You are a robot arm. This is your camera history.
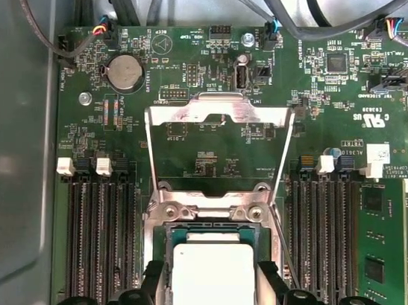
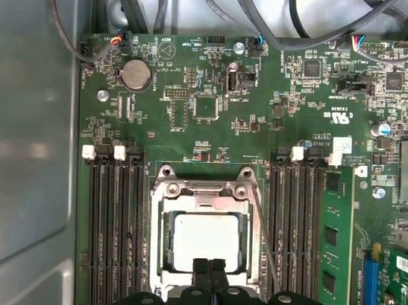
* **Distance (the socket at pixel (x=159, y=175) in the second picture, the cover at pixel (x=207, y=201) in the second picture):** 37 millimetres.
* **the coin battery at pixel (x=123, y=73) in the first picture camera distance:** 165 millimetres.
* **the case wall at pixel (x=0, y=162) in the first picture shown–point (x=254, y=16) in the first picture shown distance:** 165 millimetres.
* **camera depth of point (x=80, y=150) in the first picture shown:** 167 millimetres.
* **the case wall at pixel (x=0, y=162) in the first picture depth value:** 124 millimetres.
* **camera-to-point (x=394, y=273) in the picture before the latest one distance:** 137 millimetres.
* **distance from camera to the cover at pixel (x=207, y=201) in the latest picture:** 199 millimetres.
